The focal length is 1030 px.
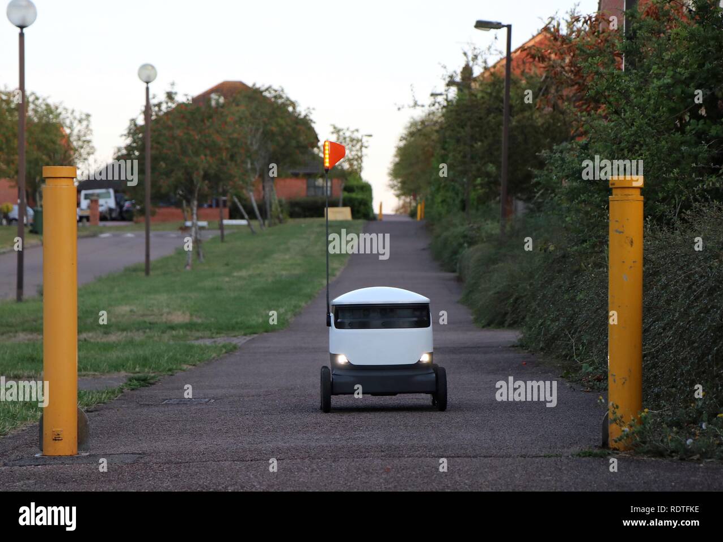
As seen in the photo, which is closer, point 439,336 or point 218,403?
point 218,403

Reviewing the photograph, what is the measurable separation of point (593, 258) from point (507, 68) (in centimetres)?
1530

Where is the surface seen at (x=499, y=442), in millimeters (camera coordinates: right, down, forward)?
(980, 1215, 7299)

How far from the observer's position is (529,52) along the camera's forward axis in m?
21.9

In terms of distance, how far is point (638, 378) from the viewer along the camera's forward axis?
6899 millimetres

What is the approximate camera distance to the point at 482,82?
33.1m

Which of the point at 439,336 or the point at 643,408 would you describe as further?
the point at 439,336

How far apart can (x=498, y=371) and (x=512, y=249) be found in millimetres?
11167

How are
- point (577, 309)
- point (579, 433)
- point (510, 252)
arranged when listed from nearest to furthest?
1. point (579, 433)
2. point (577, 309)
3. point (510, 252)

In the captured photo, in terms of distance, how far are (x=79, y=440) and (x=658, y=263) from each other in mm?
5446

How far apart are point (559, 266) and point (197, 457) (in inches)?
385

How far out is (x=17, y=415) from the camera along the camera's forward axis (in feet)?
30.8

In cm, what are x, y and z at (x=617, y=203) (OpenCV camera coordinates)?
(172, -46, 693)

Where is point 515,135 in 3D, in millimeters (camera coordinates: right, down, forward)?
(4791, -4235, 32137)

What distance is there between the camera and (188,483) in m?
5.97

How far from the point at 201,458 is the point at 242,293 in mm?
20965

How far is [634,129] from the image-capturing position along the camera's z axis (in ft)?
40.3

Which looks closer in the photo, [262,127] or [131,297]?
[131,297]

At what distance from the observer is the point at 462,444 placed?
721cm

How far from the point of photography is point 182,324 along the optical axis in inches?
818

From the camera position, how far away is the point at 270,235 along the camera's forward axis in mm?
53520

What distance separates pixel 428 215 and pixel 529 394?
4675 centimetres

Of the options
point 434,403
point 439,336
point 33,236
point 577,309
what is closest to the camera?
point 434,403
